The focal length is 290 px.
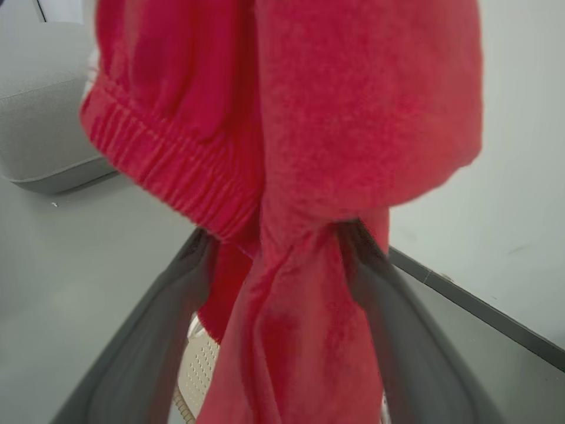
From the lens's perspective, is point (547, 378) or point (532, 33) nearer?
point (532, 33)

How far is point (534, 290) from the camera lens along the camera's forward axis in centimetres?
49.6

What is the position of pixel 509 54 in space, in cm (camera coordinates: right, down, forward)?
(30.5, -21.1, 39.5)

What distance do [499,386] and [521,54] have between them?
0.539 metres

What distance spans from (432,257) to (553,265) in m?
0.195

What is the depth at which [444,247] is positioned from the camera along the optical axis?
59.2 centimetres

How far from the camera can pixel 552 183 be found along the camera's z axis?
0.419m

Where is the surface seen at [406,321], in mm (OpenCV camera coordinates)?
(28, 25, 67)

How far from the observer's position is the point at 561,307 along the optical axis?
1.550 ft

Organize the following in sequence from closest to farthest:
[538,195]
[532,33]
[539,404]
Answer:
[532,33]
[538,195]
[539,404]

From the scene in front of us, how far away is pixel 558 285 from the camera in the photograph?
0.465 m

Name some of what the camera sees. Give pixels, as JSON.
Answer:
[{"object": "gathered elastic band", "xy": [164, 171]}, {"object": "pale upholstered stool", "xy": [28, 106]}]

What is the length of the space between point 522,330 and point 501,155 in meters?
0.328

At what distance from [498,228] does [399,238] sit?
0.194 metres

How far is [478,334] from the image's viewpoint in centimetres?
60.2

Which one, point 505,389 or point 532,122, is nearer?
point 532,122

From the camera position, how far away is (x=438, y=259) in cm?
61.4

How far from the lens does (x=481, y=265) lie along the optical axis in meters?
0.549
